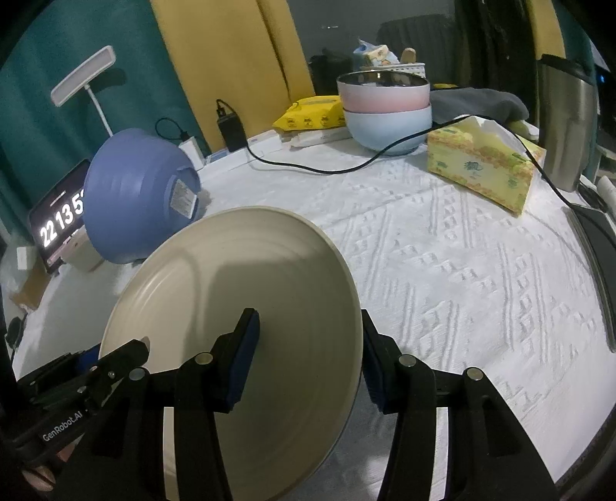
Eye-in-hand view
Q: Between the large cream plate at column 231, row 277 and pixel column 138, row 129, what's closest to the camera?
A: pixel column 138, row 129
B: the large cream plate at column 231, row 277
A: B
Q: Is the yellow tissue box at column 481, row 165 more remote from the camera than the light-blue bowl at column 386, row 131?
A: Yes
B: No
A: B
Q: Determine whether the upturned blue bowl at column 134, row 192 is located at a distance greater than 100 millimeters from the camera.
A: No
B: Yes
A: B
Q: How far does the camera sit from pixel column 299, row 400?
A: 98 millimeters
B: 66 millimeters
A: A
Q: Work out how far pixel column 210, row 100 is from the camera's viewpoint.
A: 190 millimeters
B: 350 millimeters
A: B
